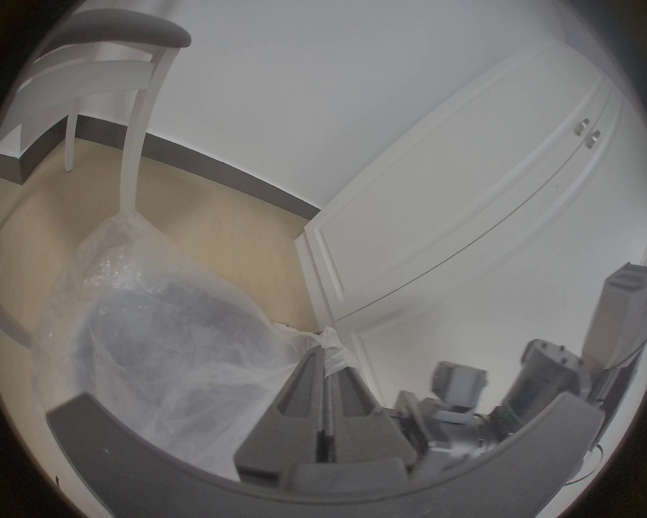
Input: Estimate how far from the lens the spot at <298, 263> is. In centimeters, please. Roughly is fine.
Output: 70 cm
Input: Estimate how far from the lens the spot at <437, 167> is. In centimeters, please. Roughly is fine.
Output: 38 cm
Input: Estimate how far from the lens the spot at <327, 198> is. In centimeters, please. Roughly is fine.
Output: 88 cm
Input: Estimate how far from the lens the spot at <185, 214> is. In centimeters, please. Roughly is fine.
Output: 44 cm
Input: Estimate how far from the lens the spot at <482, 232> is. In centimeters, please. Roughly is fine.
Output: 29 cm
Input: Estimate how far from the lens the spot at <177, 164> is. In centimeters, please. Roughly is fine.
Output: 48 cm
